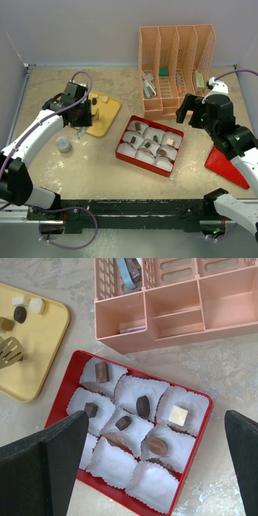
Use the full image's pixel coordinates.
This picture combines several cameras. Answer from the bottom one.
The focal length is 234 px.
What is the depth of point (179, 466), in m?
0.375
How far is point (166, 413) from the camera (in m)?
0.393
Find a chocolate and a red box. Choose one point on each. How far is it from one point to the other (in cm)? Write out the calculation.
Chocolate: at (142, 407), depth ≈ 39.5 cm
Red box: at (60, 403), depth ≈ 41.6 cm
Offset across the image ≈ 14.8 cm
Depth offset = 41.6 - 39.5 = 2.1 cm
Distance = √(offset across the image² + depth offset²) = √(14.8² + 2.1²) = 14.9 cm
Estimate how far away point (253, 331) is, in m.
0.370
